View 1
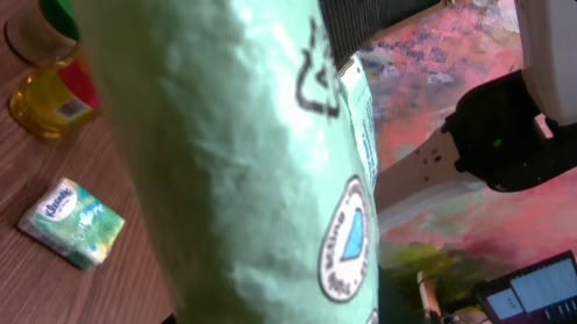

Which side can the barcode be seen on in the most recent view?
left
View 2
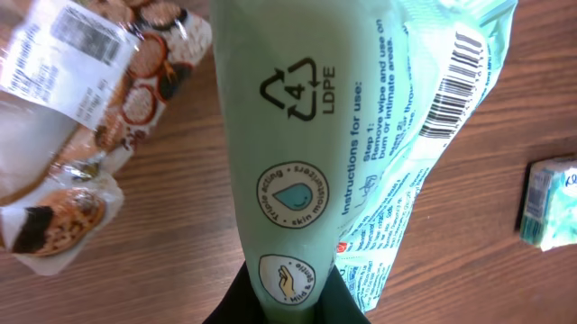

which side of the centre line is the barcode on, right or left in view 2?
left
